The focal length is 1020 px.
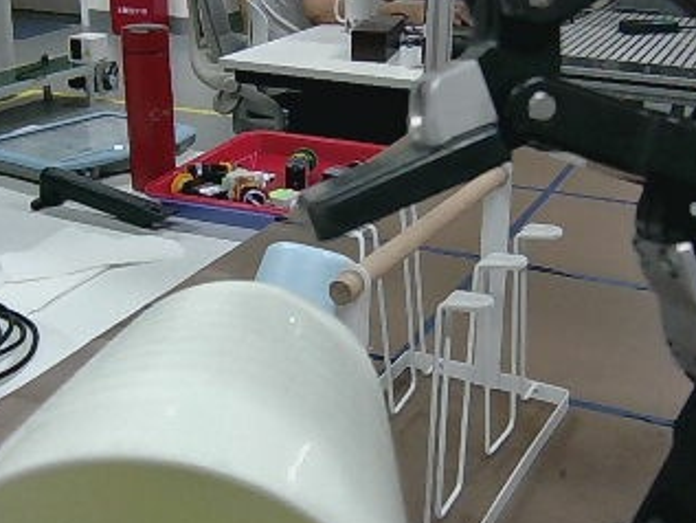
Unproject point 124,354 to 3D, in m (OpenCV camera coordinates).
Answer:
(-0.038, 0.016, 0.171)

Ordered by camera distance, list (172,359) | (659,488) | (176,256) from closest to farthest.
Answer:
(172,359) → (659,488) → (176,256)

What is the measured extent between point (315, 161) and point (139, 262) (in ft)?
1.196

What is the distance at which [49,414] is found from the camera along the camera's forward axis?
0.518ft

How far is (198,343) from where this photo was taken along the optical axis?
0.171 meters

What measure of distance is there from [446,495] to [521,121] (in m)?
0.497

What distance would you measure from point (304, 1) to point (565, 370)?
6.709 feet

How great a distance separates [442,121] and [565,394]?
0.592 meters

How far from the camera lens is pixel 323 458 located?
14.5 centimetres

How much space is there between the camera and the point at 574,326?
0.874 m

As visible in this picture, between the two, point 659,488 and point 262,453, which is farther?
point 659,488

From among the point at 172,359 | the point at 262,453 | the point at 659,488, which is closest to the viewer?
the point at 262,453

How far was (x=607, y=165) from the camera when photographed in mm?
182

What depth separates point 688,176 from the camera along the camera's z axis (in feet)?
0.598

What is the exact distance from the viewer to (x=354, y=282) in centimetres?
51.4

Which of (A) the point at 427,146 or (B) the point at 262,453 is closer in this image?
(B) the point at 262,453

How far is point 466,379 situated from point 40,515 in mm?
617

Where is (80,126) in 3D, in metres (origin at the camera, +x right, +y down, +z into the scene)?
(-0.418, -0.211, 1.588)

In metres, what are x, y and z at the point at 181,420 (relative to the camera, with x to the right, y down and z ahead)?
(-0.023, 0.022, 0.141)

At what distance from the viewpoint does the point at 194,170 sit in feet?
4.484

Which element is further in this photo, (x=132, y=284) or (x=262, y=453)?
(x=132, y=284)

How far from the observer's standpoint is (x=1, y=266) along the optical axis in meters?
1.155

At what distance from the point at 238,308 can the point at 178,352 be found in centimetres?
2.6
